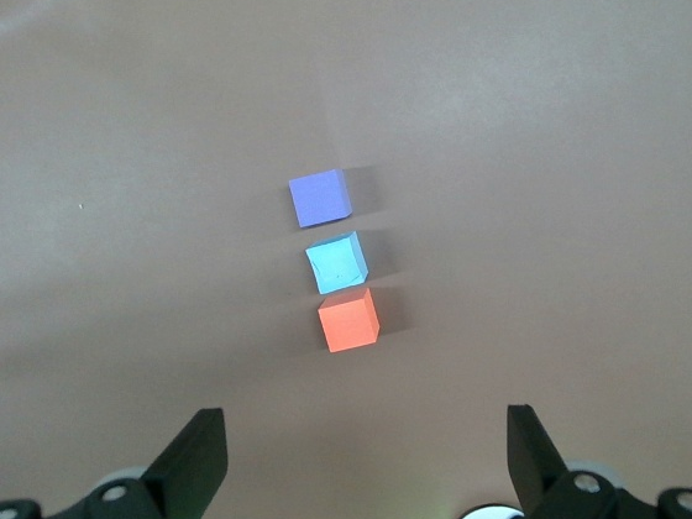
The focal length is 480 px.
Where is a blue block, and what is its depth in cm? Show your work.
Location: (336, 257)
Edges: (330, 239), (345, 287)
Apparent span = √((345 − 330)² + (287 − 239)²) = 50 px
Actual span ≈ 6.4 cm
Distance from the camera = focal length × actual span ÷ apparent span = 480 × 6.4 ÷ 50 = 61.4 cm
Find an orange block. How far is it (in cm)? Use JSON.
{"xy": [347, 313], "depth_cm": 61.1}
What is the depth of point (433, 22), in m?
0.602
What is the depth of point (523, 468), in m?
0.131
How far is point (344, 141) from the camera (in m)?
0.633
